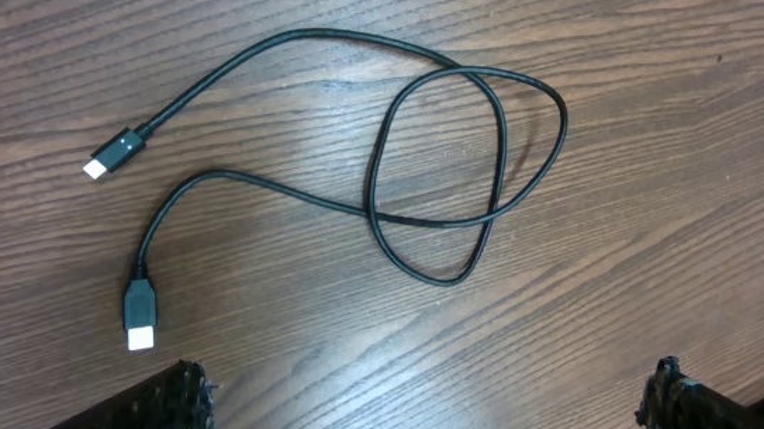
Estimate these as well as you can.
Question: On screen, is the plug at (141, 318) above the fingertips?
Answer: Yes.

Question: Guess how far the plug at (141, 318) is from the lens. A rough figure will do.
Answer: It's roughly 25 cm from the lens.

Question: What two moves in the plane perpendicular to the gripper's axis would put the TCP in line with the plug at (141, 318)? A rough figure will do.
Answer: Go 16 cm left and 8 cm down.

